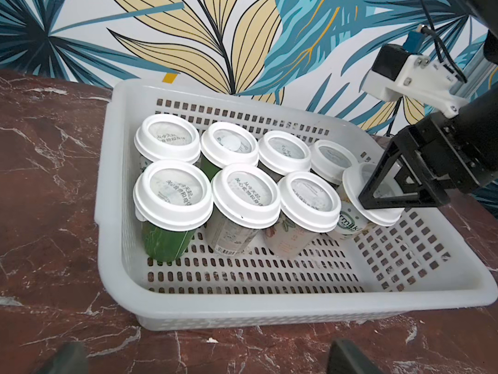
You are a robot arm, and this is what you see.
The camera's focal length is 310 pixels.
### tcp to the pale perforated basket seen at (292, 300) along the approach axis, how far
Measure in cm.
8.6 centimeters

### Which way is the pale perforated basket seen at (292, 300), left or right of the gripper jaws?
right

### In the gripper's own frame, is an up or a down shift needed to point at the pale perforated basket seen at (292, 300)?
down

